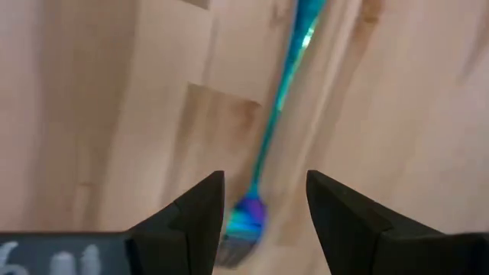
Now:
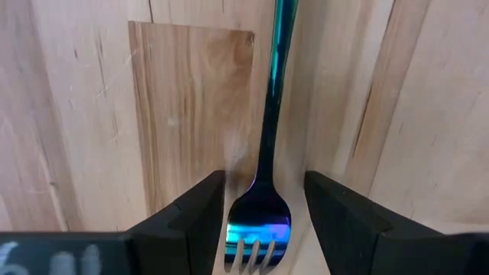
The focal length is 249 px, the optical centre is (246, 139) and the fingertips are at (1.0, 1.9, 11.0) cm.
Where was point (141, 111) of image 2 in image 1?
[179, 139]
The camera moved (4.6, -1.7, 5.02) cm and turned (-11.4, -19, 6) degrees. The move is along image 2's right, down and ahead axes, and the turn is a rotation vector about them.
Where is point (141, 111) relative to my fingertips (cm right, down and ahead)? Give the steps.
Match in image 1: (179, 139)
Lens distortion: small
With the camera's turn undone = (179, 139) rotated by (11.4, 19, -6) degrees = (261, 92)
Shift in x = 261 - 141 = 120 px
Pixels from centre = 261 - 246 = 15 px
Depth = (focal length × move right - pixels from centre × move ahead) / shift = (249 × 4.6 - 15 × 5.02) / 120 = (1145.4 - 75.3) / 120 = 1070.1 / 120 = 8.9 cm
Right of the camera = (x - centre x) × depth / focal length = (141 - 246) × 8.9 / 249 = -3.8 cm
Down from the camera = (y - centre y) × depth / focal length = (111 - 139) × 8.9 / 249 = -1.0 cm
From the fingertips = (right, down, depth) - fingertips = (-3.8, -1.0, 8.9) - (1.0, 1.9, 11.0) = (-4.8, -2.9, -2.1) cm
Between the fingers? no
